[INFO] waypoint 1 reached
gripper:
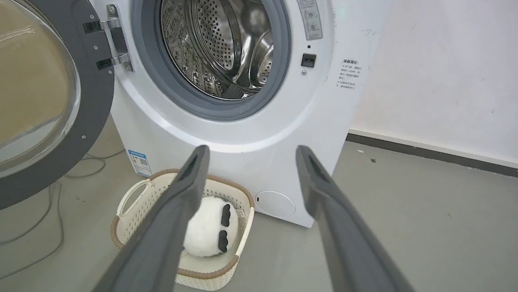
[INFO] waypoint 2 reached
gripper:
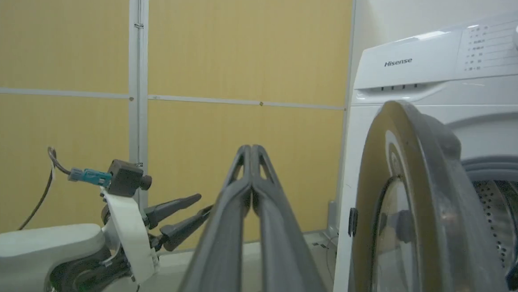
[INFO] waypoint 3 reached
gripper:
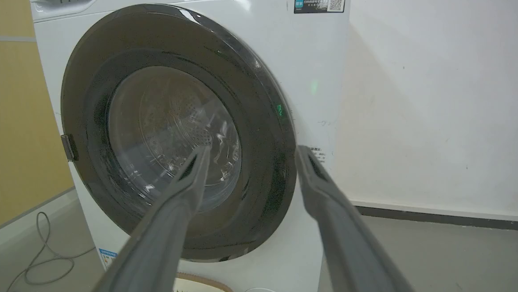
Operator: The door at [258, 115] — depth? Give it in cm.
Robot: 33.5
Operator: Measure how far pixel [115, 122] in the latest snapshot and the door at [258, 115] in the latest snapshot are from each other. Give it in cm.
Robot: 32.8
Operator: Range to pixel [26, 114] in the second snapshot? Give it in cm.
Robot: 67.7
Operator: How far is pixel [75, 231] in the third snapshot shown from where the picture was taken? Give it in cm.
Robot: 86.2
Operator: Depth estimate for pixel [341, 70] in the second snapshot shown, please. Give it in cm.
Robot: 115.5
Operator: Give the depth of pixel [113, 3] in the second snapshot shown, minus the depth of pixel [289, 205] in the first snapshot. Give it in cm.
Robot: 13.3
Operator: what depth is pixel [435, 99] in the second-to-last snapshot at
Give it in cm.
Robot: 38.1
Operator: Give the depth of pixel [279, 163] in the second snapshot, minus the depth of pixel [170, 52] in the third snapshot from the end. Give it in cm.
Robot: 55.1
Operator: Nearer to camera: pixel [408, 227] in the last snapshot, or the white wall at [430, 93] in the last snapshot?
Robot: white wall at [430, 93] in the last snapshot
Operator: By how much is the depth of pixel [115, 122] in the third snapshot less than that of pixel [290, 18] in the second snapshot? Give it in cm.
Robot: 56.8
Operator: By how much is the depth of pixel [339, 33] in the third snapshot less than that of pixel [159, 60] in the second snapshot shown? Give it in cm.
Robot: 53.3
